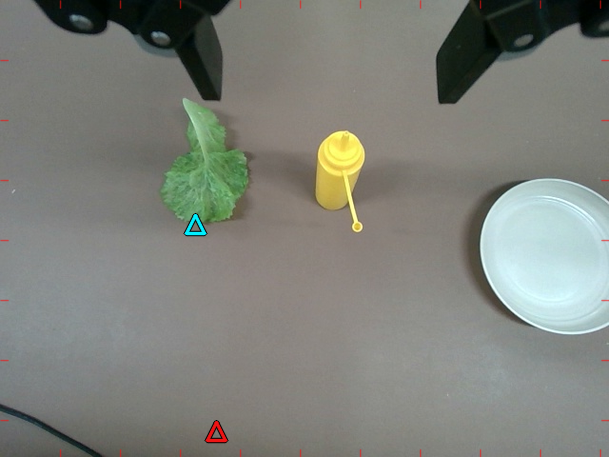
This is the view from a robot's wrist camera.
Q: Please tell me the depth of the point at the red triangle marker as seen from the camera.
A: 447 mm, roughly.
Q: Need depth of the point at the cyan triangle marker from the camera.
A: Estimated at 505 mm.
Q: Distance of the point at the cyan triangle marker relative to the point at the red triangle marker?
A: It comes to 264 mm.
